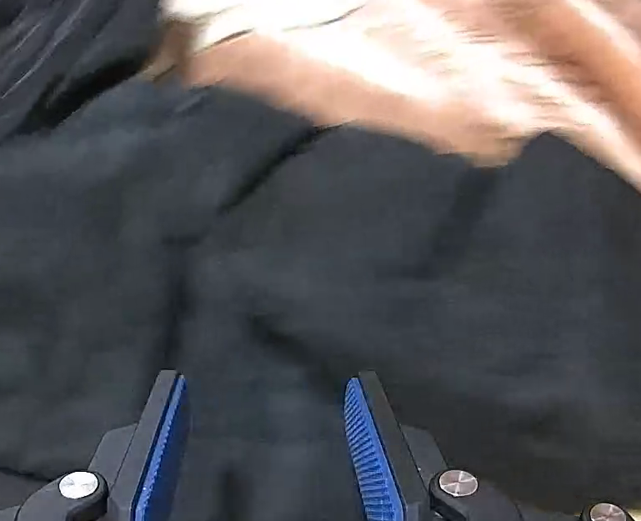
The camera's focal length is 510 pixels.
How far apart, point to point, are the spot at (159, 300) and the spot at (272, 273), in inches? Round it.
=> 2
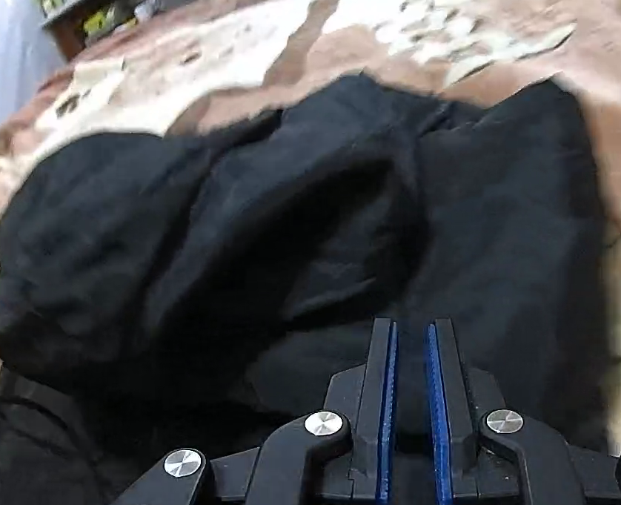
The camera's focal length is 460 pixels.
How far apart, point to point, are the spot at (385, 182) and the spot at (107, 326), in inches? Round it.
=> 5
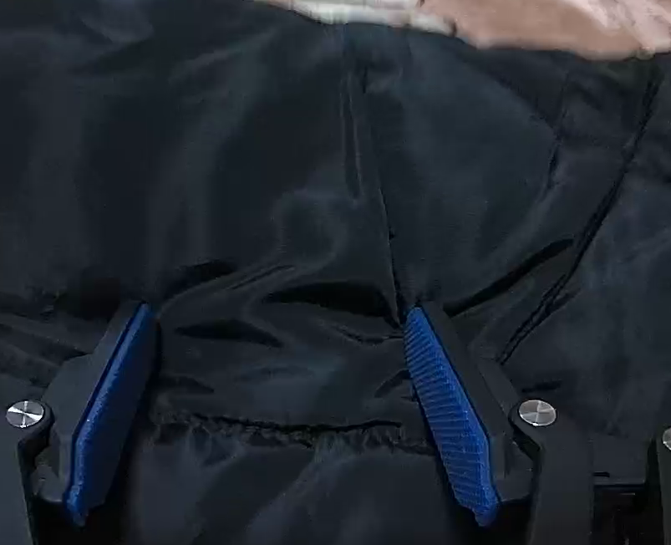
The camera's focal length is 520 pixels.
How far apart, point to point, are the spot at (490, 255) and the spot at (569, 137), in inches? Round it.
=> 2
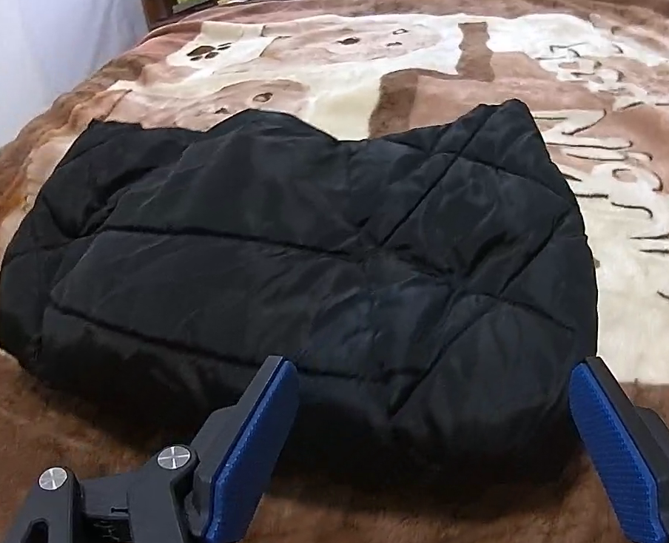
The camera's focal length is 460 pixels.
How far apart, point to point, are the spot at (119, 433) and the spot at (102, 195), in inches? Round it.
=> 8
